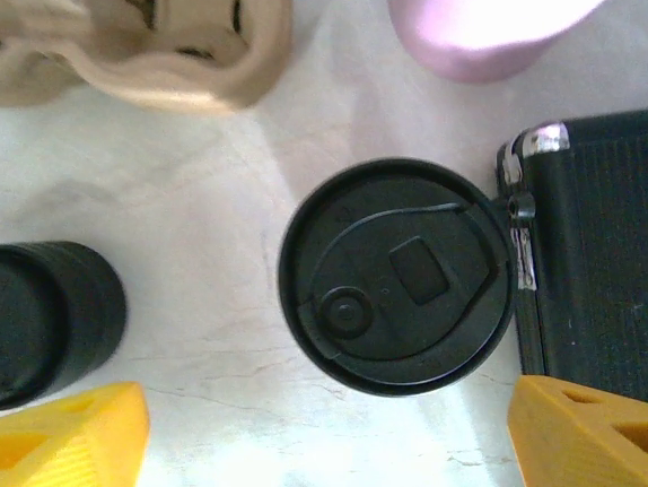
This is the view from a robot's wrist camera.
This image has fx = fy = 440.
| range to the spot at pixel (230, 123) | 27.6 centimetres. |
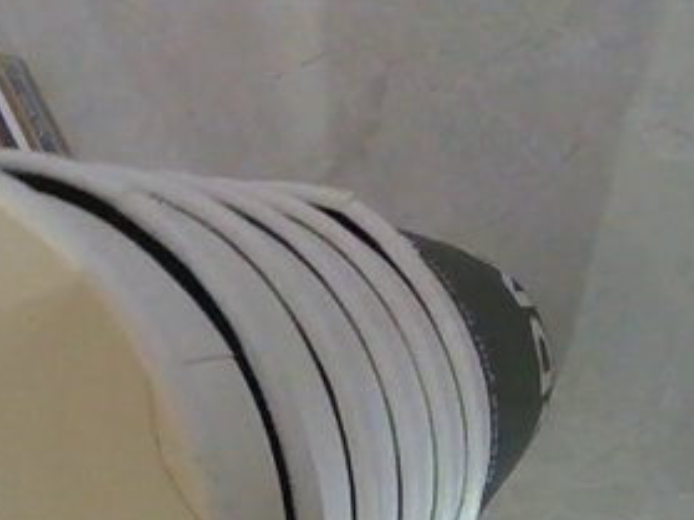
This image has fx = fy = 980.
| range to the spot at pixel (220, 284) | 9.6 centimetres. |
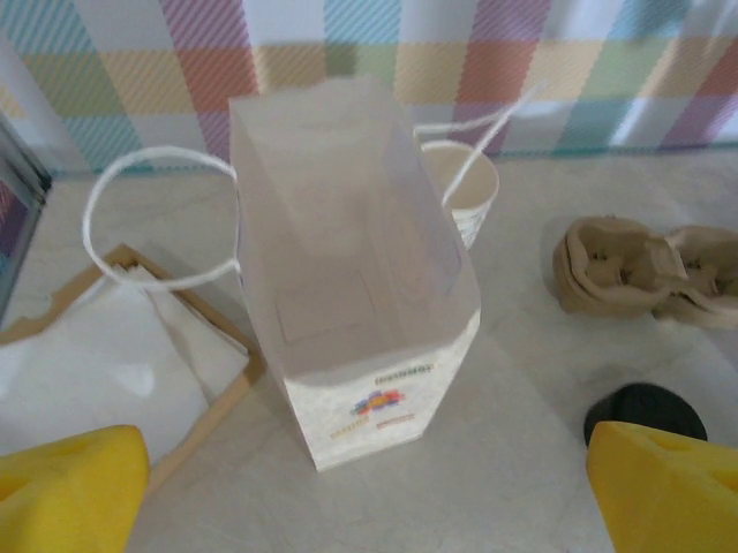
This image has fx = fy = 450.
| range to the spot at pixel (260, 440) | 45.4 centimetres. |
